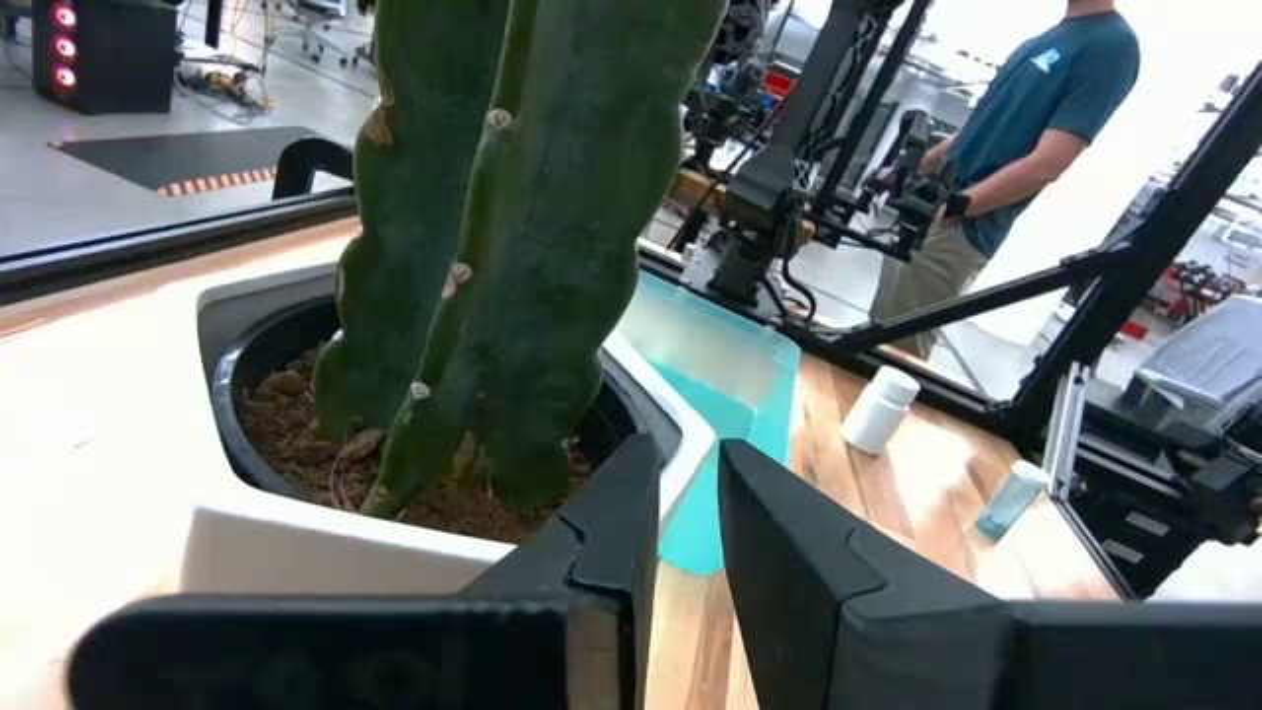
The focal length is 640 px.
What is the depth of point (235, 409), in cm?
14.5
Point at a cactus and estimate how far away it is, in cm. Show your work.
Pixel: (493, 326)
Endpoints: (365, 226), (635, 272)
Size in the image = sqrt((635 - 365)**2 + (272 - 226)**2) = 274 px
Physical size ~ 6.3 cm
Depth = focal length * physical size / size in the image = 640 * 6.3 / 274 = 14.7 cm
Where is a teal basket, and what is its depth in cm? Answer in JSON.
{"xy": [724, 357], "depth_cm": 60.2}
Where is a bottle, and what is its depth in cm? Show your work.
Pixel: (888, 397)
Endpoints: (855, 448), (902, 372)
Size in the image = sqrt((902 - 855)**2 + (448 - 372)**2) = 89 px
Physical size ~ 8.0 cm
Depth = focal length * physical size / size in the image = 640 * 8.0 / 89 = 57.5 cm
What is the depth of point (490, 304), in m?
0.142
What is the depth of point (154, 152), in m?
2.693
